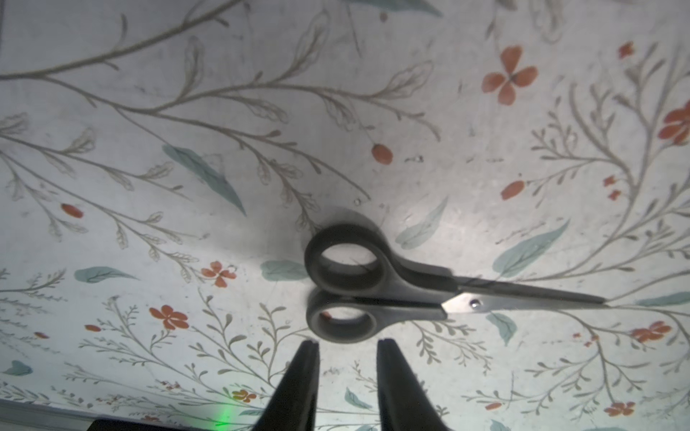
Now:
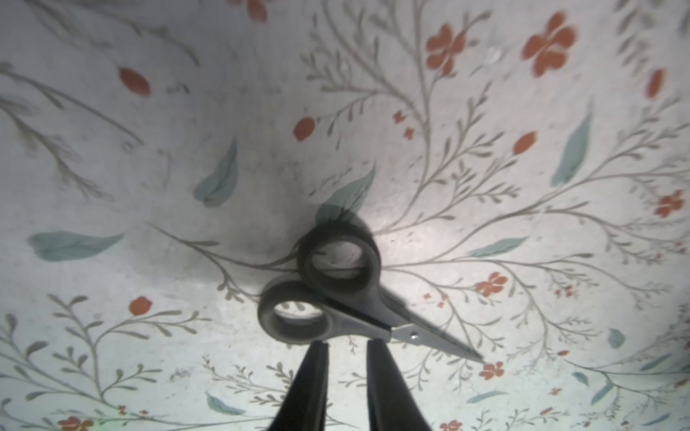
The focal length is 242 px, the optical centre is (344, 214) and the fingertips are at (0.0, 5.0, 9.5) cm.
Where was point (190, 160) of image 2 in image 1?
[403, 213]
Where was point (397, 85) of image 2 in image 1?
[618, 153]
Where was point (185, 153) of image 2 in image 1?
[401, 207]
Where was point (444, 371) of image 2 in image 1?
[568, 402]
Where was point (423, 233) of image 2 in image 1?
[594, 281]
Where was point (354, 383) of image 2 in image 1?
[475, 399]
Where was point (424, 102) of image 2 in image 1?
[642, 168]
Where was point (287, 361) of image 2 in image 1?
[423, 373]
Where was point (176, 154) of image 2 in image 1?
[394, 208]
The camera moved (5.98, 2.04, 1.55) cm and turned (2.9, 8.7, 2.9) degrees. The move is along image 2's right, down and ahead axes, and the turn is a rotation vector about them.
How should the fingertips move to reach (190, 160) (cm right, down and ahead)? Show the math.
In image 1: (403, 213)
Lens distortion: small
Corrected for the turn = (403, 213) rotated by (-2.9, -8.7, -2.9) degrees = (365, 223)
Disparity in x = 365 - 190 = 175 px
Pixels from centre = 365 - 344 = 21 px
Depth = (focal length * move right - pixels from centre * move ahead) / disparity = (242 * 5.98 - 21 * 1.55) / 175 = (1447.16 - 32.55) / 175 = 1414.61 / 175 = 8.1 cm
Right of the camera = (x - centre x) * depth / focal length = (190 - 344) * 8.1 / 242 = -5.2 cm
Down from the camera = (y - centre y) * depth / focal length = (160 - 214) * 8.1 / 242 = -1.8 cm
From the fingertips = (right, down, depth) - fingertips = (-5.2, -1.8, 8.1) - (0.0, 5.0, 9.5) = (-5.2, -6.8, -1.4) cm
Between the fingers? no
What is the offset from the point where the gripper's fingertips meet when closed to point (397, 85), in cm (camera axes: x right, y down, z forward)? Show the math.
In image 1: (618, 153)
Lens distortion: small
Corrected for the turn = (618, 153) rotated by (-2.9, -8.7, -2.9) degrees = (541, 162)
Disparity in x = 541 - 397 = 144 px
Pixels from centre = 541 - 344 = 197 px
Depth = (focal length * move right - pixels from centre * move ahead) / disparity = (242 * 5.98 - 197 * 1.55) / 144 = (1447.16 - 305.35) / 144 = 1141.81 / 144 = 7.9 cm
Right of the camera ≈ 1.7 cm
Down from the camera ≈ -4.0 cm
From the fingertips = (right, down, depth) - fingertips = (1.7, -4.0, 7.9) - (0.0, 5.0, 9.5) = (1.7, -9.0, -1.6) cm
Between the fingers? no
